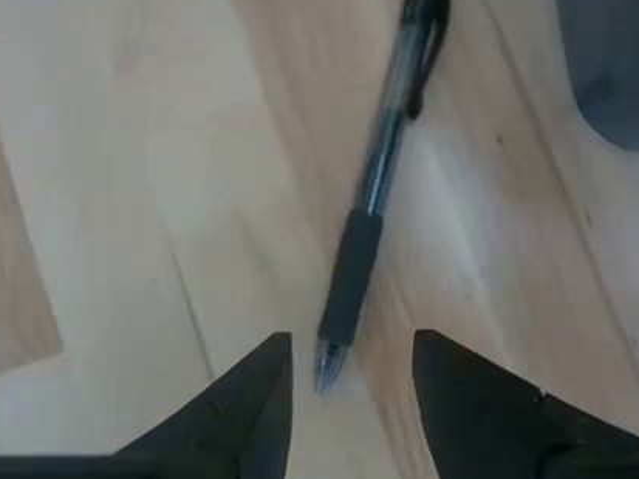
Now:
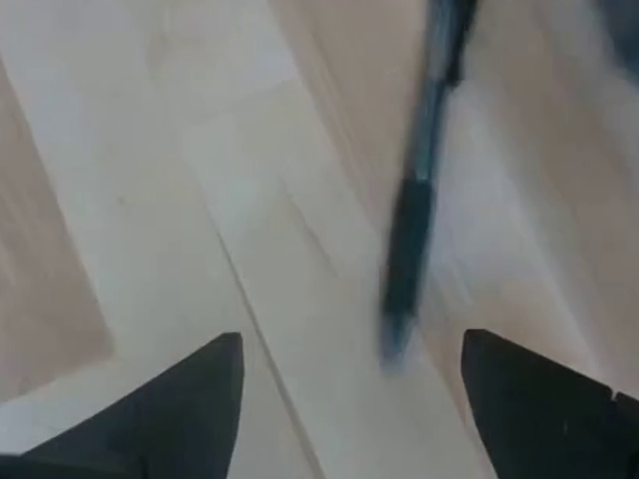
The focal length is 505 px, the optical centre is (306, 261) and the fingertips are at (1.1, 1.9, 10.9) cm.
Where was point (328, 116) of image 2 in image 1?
[288, 140]
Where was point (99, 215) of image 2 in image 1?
[58, 220]
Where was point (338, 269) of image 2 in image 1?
[283, 290]
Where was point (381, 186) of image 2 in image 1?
[332, 210]
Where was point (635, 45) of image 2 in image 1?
[590, 96]
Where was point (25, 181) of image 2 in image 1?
out of view
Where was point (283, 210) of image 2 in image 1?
[236, 230]
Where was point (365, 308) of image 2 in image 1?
[306, 329]
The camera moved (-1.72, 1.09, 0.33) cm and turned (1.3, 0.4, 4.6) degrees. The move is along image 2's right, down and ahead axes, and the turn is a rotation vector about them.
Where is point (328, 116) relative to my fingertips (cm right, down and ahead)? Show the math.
In image 1: (288, 140)
Lens distortion: small
With the camera's turn undone = (288, 140) rotated by (-1.3, -0.4, -4.6) degrees = (275, 154)
Disparity in x = 275 − 328 = -53 px
Pixels from centre = 275 − 306 = -31 px
Depth = (focal length × move right − pixels from centre × move ahead) ÷ disparity = (505 × (-1.72) − (-31) × 0.33) ÷ (-53) = (-868.6 − (-10.23)) ÷ (-53) = -858.37 ÷ (-53) = 16.2 cm
Right of the camera = (x − centre x) × depth ÷ focal length = (328 − 306) × 16.2 ÷ 505 = 0.7 cm
Down from the camera = (y − centre y) × depth ÷ focal length = (116 − 261) × 16.2 ÷ 505 = -4.7 cm
Offset = (right, down, depth) − fingertips = (0.7, -4.7, 16.2) − (1.1, 1.9, 10.9) = (-0.4, -6.6, 5.3) cm
Would closing now pinch that exact spot? no
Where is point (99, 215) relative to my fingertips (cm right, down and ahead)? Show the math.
In image 1: (58, 220)
Lens distortion: small
With the camera's turn undone = (58, 220) rotated by (-1.3, -0.4, -4.6) degrees = (52, 252)
Disparity in x = 52 − 99 = -47 px
Pixels from centre = 52 − 306 = -254 px
Depth = (focal length × move right − pixels from centre × move ahead) ÷ disparity = (505 × (-1.72) − (-254) × 0.33) ÷ (-47) = (-868.6 − (-83.82)) ÷ (-47) = -784.78 ÷ (-47) = 16.7 cm
Right of the camera = (x − centre x) × depth ÷ focal length = (99 − 306) × 16.7 ÷ 505 = -6.8 cm
Down from the camera = (y − centre y) × depth ÷ focal length = (215 − 261) × 16.7 ÷ 505 = -1.5 cm
Offset = (right, down, depth) − fingertips = (-6.8, -1.5, 16.7) − (1.1, 1.9, 10.9) = (-7.9, -3.4, 5.8) cm
Would closing now pinch that exact spot? no
